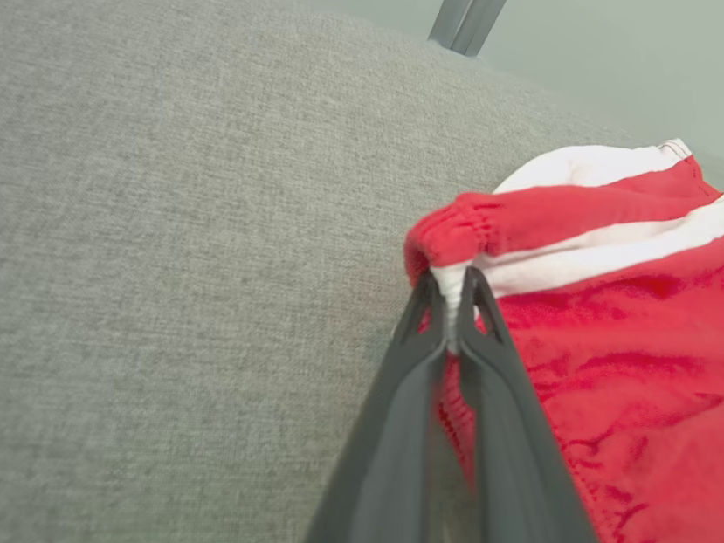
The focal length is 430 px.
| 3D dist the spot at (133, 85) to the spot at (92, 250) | 3 in |
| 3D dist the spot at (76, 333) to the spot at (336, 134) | 5 in |
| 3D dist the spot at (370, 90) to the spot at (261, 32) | 2 in |
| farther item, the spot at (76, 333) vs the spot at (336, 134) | the spot at (336, 134) |
